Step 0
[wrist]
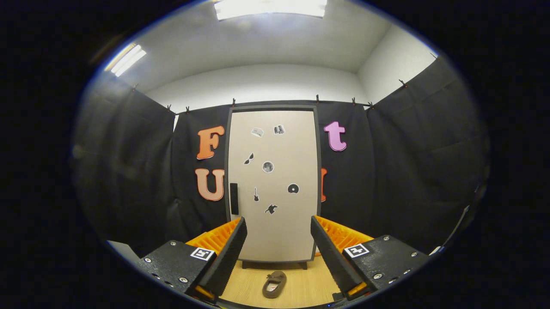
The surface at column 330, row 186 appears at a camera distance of 106 centimetres.
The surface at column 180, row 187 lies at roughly 108 centimetres from the camera.
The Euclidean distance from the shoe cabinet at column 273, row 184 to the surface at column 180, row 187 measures 110 centimetres.
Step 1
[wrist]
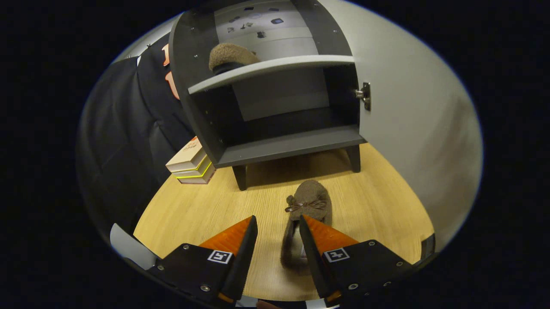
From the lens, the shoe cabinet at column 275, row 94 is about 44 centimetres away.
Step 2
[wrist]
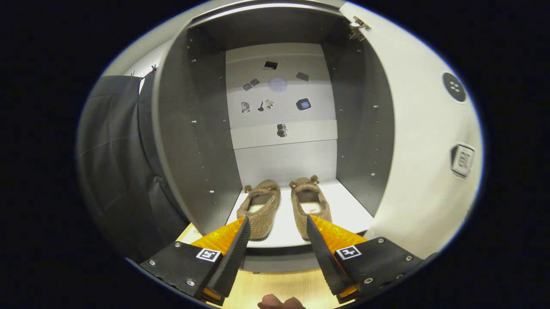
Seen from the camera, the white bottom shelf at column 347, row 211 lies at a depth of 29 centimetres.
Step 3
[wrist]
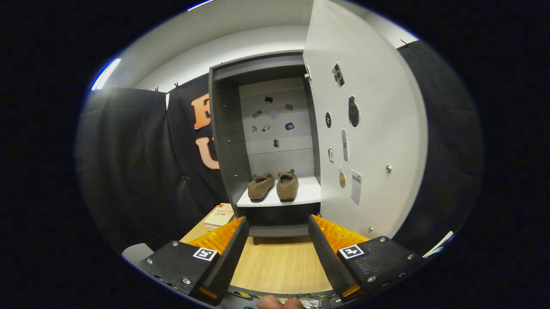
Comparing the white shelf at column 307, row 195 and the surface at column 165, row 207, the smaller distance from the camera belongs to the white shelf at column 307, row 195.
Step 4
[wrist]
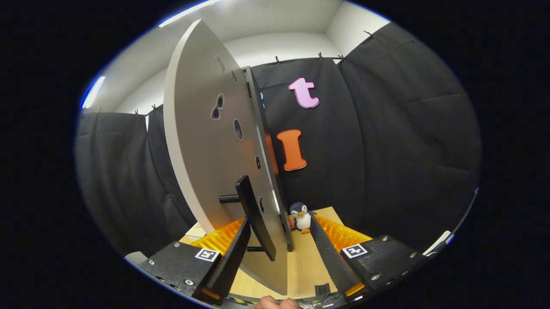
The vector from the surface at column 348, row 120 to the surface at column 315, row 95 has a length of 28 centimetres.
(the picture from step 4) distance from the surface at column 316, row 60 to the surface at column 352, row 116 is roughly 54 centimetres
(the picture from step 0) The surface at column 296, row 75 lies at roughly 166 centimetres from the camera.
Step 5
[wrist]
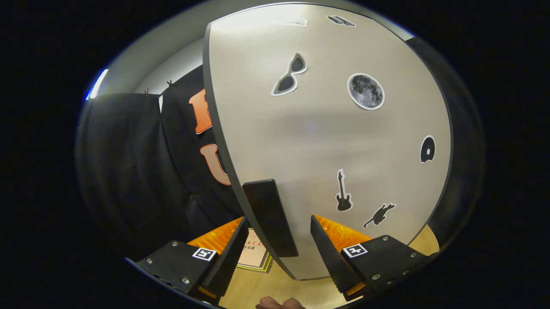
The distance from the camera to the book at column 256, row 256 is 41 centimetres.
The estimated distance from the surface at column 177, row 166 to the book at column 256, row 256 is 80 centimetres.
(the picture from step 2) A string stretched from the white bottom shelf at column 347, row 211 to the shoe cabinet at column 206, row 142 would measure 38 centimetres.
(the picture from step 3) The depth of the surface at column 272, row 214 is 66 centimetres.
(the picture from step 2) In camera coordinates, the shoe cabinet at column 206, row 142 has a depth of 28 centimetres.
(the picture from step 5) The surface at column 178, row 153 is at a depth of 75 centimetres.
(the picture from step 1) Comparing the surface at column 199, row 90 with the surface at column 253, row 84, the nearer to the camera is the surface at column 199, row 90.
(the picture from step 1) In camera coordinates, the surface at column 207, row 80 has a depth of 19 centimetres.
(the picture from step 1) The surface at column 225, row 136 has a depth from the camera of 35 centimetres.
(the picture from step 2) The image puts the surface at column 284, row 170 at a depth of 47 centimetres.
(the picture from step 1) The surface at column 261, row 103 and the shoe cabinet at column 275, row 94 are 6 centimetres apart.
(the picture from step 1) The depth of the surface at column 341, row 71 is 25 centimetres.
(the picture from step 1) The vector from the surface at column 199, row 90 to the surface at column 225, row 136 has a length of 17 centimetres.
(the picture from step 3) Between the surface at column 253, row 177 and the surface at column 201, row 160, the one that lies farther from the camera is the surface at column 201, row 160.
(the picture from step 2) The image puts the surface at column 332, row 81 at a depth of 37 centimetres.
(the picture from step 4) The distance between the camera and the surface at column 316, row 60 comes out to 74 centimetres.
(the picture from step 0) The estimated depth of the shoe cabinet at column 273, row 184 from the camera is 51 centimetres.
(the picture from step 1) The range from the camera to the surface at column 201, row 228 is 27 centimetres.
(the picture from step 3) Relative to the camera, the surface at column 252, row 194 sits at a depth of 50 centimetres.
